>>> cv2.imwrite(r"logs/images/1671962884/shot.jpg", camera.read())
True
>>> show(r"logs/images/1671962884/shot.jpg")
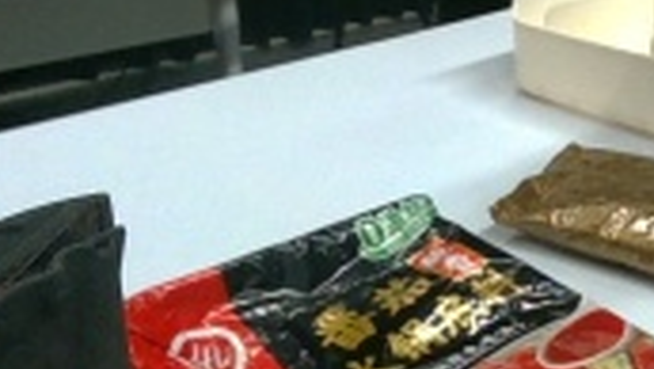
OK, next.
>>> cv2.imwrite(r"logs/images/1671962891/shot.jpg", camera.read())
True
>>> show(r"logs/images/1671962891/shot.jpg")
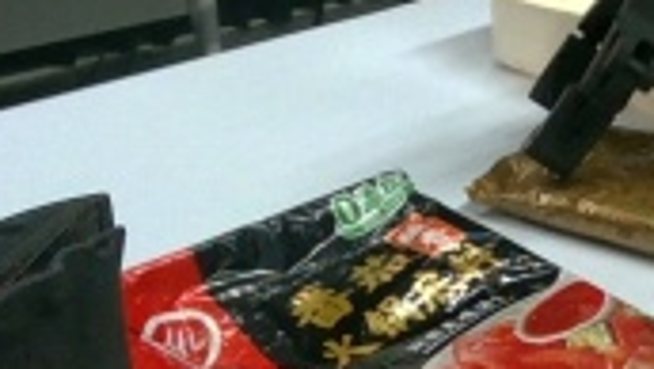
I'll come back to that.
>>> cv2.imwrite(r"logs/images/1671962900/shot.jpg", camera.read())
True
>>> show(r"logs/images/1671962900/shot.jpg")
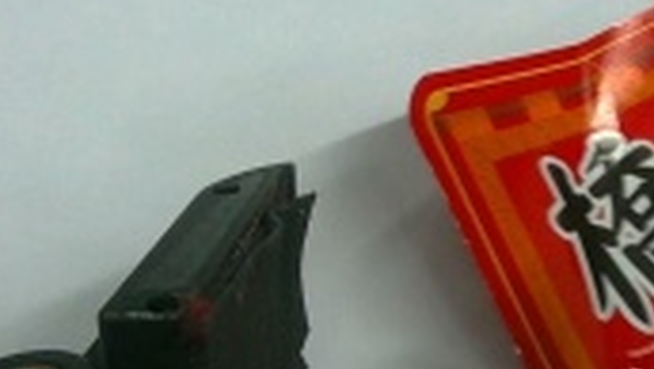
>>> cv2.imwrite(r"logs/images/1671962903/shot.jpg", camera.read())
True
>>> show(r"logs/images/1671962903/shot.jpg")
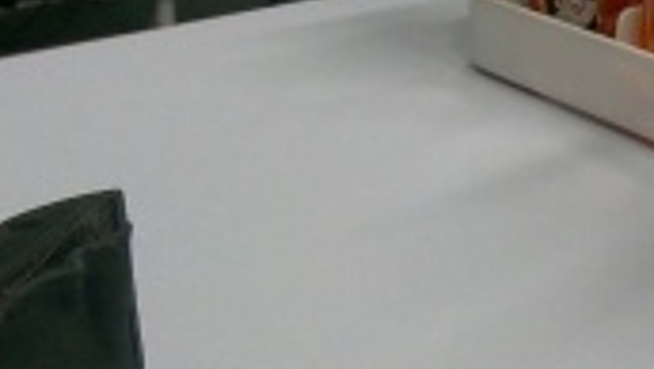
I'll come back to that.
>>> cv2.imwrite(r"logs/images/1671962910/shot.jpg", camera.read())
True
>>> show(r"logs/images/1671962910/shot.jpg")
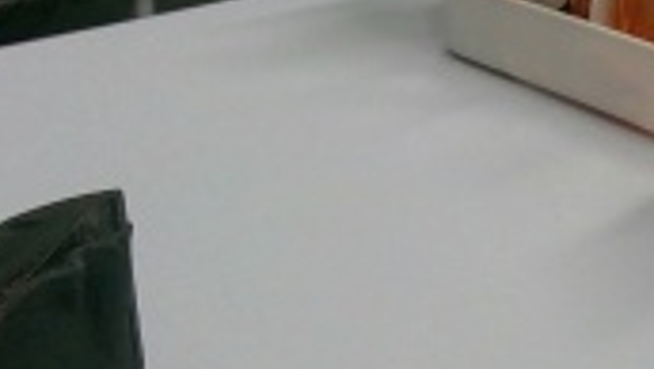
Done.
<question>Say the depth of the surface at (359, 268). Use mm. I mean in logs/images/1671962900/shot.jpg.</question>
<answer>About 141 millimeters</answer>
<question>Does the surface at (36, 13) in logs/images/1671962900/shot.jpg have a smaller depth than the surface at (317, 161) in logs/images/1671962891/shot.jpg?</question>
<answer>Yep</answer>
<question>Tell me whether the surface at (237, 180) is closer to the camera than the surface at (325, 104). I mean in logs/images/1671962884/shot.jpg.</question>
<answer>Yep</answer>
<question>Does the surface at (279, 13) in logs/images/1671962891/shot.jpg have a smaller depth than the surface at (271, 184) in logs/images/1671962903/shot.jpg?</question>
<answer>Nope</answer>
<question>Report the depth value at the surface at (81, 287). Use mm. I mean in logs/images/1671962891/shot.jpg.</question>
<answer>About 83 millimeters</answer>
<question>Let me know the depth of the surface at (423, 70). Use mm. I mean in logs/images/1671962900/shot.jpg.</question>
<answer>About 163 millimeters</answer>
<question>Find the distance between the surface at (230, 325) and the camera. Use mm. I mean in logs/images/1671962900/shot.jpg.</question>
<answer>About 77 millimeters</answer>
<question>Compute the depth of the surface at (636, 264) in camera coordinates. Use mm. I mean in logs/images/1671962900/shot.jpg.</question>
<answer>About 129 millimeters</answer>
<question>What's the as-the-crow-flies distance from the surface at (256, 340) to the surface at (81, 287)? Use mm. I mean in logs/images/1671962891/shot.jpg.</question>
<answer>About 201 millimeters</answer>
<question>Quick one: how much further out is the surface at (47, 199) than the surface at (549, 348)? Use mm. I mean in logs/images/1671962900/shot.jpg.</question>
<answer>About 24 millimeters</answer>
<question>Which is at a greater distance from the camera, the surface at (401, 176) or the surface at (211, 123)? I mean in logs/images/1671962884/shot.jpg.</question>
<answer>The surface at (211, 123)</answer>
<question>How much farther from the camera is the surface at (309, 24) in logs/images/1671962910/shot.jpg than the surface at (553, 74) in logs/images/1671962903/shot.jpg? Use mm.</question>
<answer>87 millimeters</answer>
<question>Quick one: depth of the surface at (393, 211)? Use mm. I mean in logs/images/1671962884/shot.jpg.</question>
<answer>About 342 millimeters</answer>
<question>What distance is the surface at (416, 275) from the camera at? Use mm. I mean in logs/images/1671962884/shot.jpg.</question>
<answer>About 313 millimeters</answer>
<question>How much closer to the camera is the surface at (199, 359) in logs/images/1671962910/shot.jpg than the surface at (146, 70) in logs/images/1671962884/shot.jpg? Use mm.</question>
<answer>2123 millimeters</answer>
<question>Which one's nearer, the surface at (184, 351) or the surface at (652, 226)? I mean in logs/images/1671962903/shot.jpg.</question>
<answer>The surface at (184, 351)</answer>
